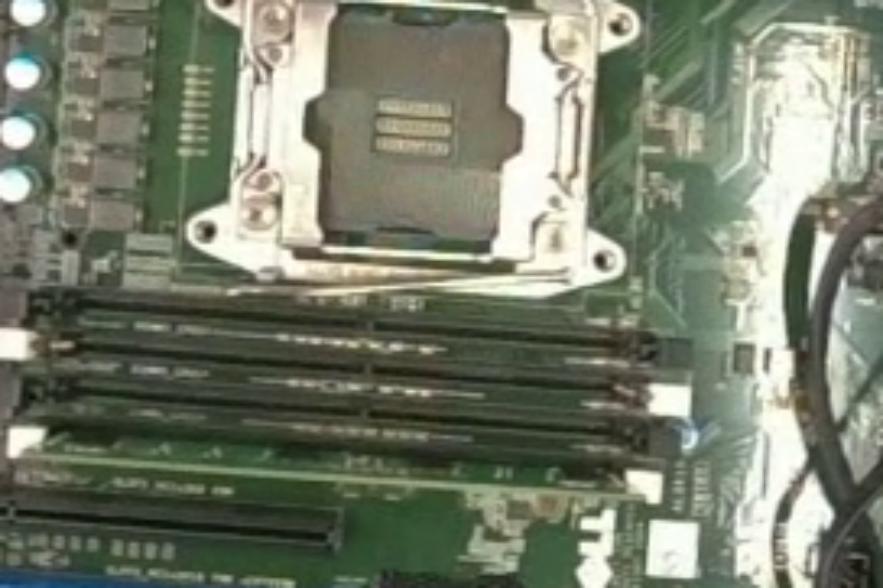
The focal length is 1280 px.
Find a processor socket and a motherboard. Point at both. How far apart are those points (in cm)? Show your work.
Processor socket: at (413, 99), depth ≈ 30.6 cm
Motherboard: at (319, 131), depth ≈ 30.5 cm
Gap across the image ≈ 2.4 cm
Depth gap = 30.6 - 30.5 = 0.1 cm
Straight-line distance = √(gap across the image² + depth gap²) = √(2.4² + 0.1²) = 2.4 cm
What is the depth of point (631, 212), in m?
0.307
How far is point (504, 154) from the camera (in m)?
0.305
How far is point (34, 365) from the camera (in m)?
0.299
